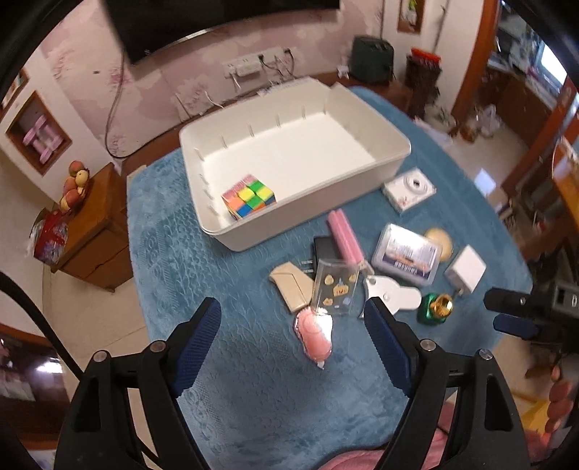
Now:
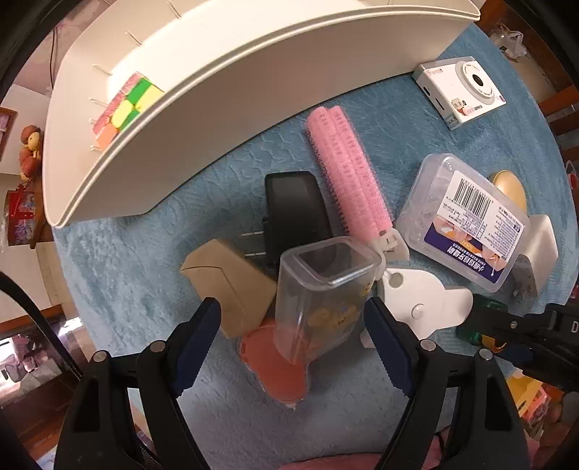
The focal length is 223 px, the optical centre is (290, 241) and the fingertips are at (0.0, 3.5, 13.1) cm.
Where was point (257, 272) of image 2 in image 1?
[309, 278]
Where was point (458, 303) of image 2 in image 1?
[411, 295]
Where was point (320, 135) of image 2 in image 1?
[333, 222]
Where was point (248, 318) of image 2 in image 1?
[304, 300]
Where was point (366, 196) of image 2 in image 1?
[353, 246]
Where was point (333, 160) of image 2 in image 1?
[338, 233]
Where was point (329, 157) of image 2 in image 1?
[336, 232]
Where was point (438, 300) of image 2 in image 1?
[397, 292]
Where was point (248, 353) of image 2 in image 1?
[300, 323]
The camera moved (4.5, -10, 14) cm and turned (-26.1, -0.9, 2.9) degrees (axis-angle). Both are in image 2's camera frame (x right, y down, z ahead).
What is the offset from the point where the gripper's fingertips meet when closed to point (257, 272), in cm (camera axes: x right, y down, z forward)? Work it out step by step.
In image 1: (309, 278)
Lens distortion: small
Corrected for the turn = (309, 278) rotated by (26.1, 0.9, -2.9) degrees = (312, 173)
Parallax in y = 173 - 272 = -99 px
Pixels from centre = 173 - 241 = -68 px
Depth = (focal length × move down - pixels from centre × move ahead) / parallax = (223 × (-10) - (-68) × 14) / (-99) = (-2230 - (-952)) / (-99) = -1278 / (-99) = 12.9 cm
Right of the camera = (x - centre x) × depth / focal length = (257 - 290) × 12.9 / 223 = -1.9 cm
Down from the camera = (y - centre y) × depth / focal length = (272 - 241) × 12.9 / 223 = 1.8 cm
From the fingertips = (right, down, depth) - fingertips = (-1.9, 1.8, 12.9) - (0.0, 3.5, 13.1) = (-1.9, -1.7, -0.2) cm
Would the fingertips close on that exact spot? maybe
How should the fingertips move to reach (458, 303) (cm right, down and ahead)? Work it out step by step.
In image 1: (411, 295)
Lens distortion: noticeable, but triangulation still works here
Corrected for the turn = (411, 295) rotated by (26.1, 0.9, -2.9) degrees = (416, 185)
Parallax in y = 185 - 303 = -118 px
Pixels from centre = 185 - 241 = -56 px
Depth = (focal length × move down - pixels from centre × move ahead) / parallax = (223 × (-10) - (-56) × 14) / (-118) = (-2230 - (-784)) / (-118) = -1446 / (-118) = 12.3 cm
Right of the camera ≈ 12.1 cm
Down from the camera ≈ 4.5 cm
From the fingertips = (right, down, depth) - fingertips = (12.1, 4.5, 12.3) - (0.0, 3.5, 13.1) = (12.1, 1.0, -0.8) cm
Would the fingertips close on that exact spot? no
